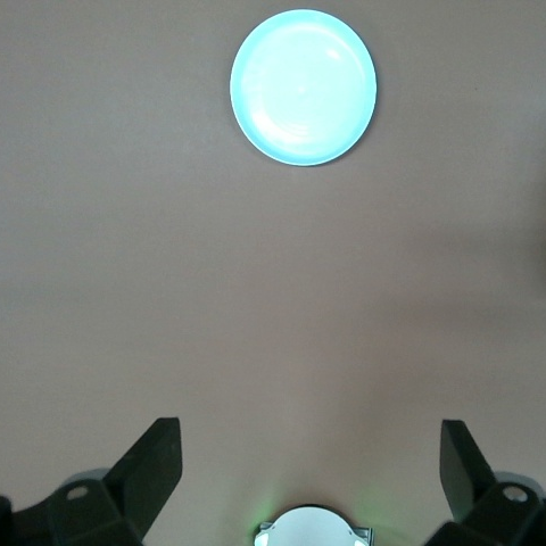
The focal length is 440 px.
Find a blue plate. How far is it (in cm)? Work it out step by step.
Location: (303, 74)
Opposite edges: (230, 88), (375, 88)
Apparent size = 375 − 230 = 145 px
Physical size ≈ 18.5 cm
Depth = focal length × physical size ÷ apparent size = 440 × 18.5 ÷ 145 = 56.1 cm
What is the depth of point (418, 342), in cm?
64.8
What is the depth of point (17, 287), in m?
0.650
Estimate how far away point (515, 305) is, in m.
0.629
